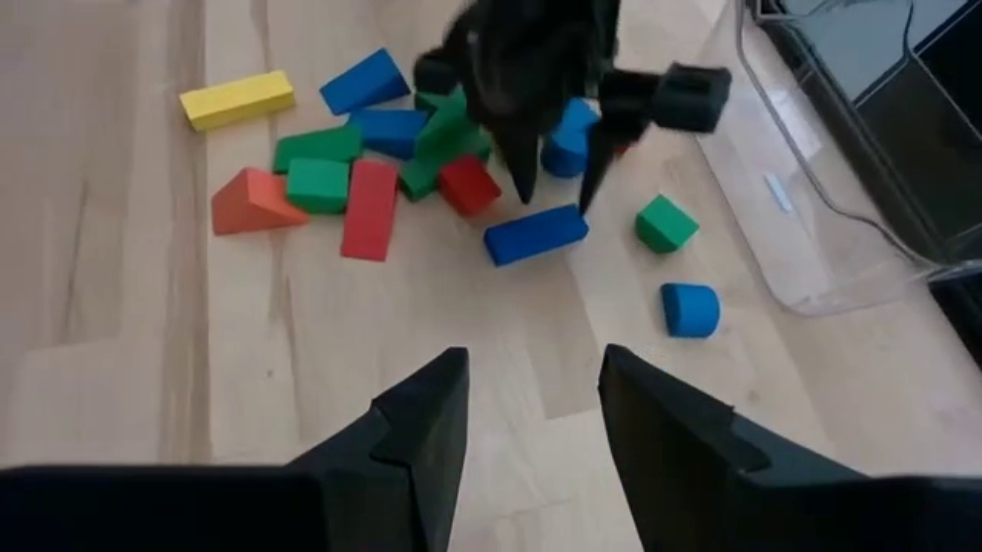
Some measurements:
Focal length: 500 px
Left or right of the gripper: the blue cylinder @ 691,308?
right
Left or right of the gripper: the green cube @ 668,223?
right
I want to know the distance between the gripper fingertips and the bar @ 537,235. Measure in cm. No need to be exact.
The bar @ 537,235 is 24 cm away.
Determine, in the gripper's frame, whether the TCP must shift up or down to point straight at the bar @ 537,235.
For pointing at the bar @ 537,235, the required vertical shift in gripper coordinates is down.
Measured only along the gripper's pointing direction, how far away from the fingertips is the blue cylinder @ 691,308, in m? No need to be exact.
I'd say 0.21 m.
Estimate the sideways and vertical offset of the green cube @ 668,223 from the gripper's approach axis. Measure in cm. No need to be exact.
Move the gripper 11 cm right and 3 cm down.
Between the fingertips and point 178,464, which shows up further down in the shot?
Point 178,464 is further down in the shot.
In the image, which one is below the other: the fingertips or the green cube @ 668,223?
The fingertips appear below the green cube @ 668,223 in the image.
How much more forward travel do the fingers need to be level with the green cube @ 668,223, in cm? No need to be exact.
26 cm ahead.
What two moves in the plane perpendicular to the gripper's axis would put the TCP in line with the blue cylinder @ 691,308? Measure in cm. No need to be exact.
Shift 12 cm right and 8 cm down.
